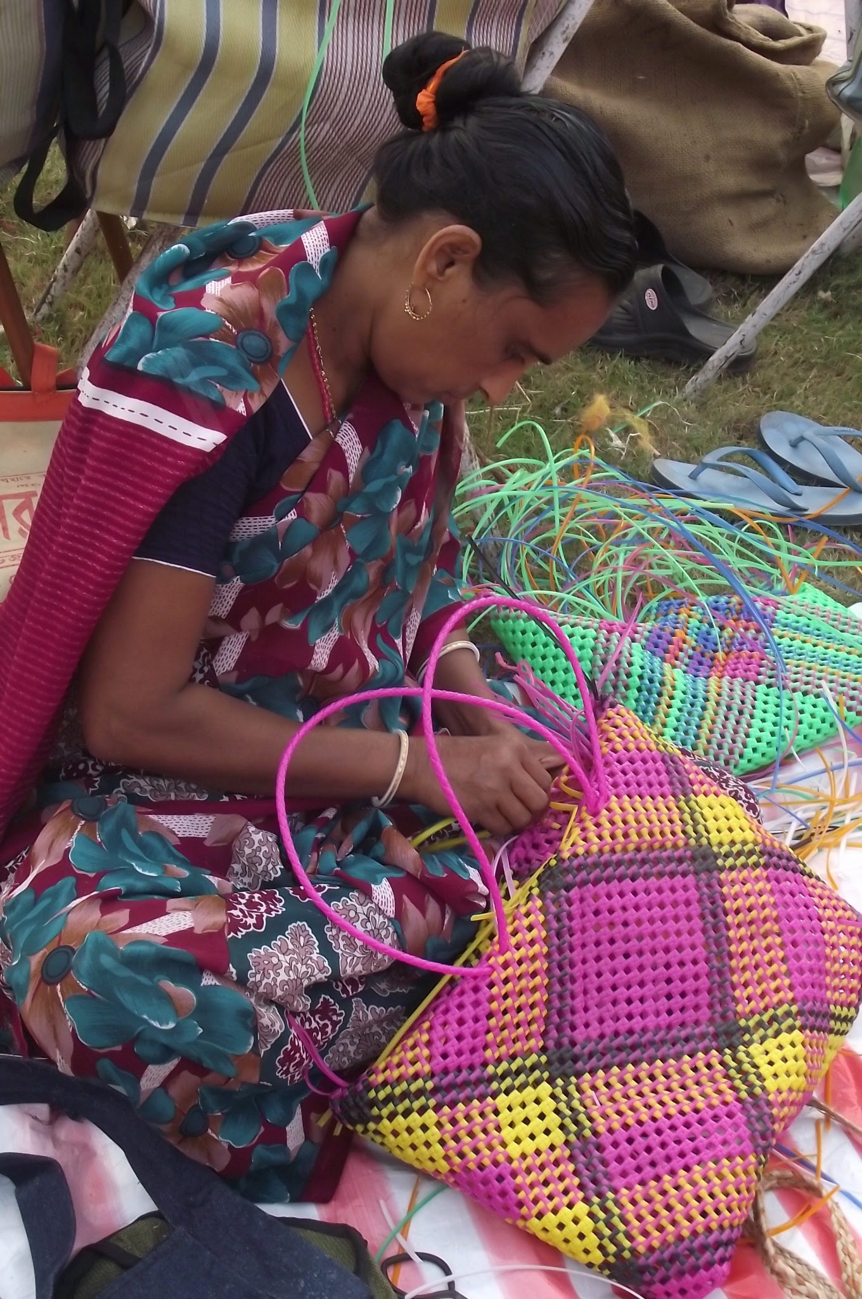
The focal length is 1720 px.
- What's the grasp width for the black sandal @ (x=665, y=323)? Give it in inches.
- 4.4 inches
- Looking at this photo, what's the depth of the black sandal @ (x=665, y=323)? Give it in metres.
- 2.101 metres
